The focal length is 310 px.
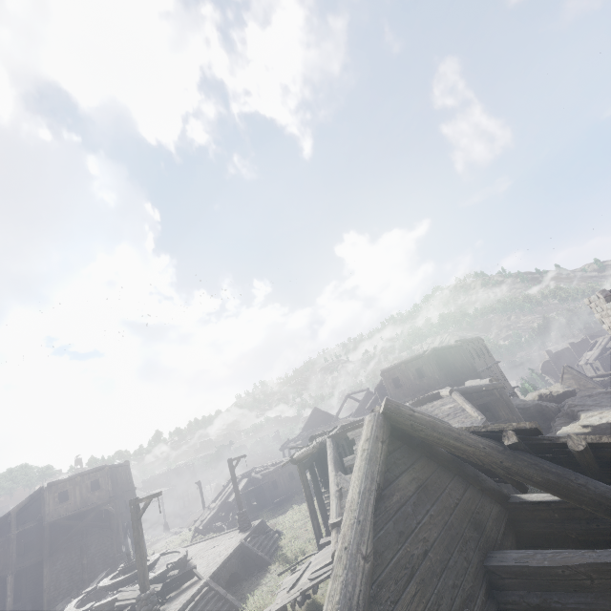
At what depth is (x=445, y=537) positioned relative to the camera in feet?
17.0

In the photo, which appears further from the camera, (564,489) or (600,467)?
(600,467)

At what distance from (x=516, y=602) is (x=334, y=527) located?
721cm

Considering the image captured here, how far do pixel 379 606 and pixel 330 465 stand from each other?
11.7m

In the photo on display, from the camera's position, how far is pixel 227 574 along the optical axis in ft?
54.6

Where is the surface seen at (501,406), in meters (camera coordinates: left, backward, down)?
(-9.97, -15.53, 5.12)

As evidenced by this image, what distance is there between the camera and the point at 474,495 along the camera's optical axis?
661cm

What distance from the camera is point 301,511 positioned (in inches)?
1054

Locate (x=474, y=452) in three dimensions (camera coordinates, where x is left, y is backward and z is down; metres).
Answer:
(-2.71, -4.91, 2.37)

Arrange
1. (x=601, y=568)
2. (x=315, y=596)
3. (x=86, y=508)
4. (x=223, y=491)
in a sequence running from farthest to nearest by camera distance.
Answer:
(x=223, y=491) → (x=86, y=508) → (x=315, y=596) → (x=601, y=568)

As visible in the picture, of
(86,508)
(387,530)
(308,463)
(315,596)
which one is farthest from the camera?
(86,508)

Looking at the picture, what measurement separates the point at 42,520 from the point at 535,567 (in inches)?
1582

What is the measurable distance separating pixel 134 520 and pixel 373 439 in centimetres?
1454

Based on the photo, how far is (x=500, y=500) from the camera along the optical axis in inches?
291

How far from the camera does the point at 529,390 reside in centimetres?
5031

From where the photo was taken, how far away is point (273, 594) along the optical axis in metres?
14.8

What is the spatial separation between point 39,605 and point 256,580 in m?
27.2

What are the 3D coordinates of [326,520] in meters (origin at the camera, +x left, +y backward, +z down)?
(-1.24, -17.62, 12.42)

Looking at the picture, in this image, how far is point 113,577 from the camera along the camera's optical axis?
17.9m

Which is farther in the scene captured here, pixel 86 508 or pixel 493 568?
pixel 86 508

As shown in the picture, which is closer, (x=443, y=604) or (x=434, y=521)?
(x=443, y=604)

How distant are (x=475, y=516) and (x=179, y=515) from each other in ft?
254

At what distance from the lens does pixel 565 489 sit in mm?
4586
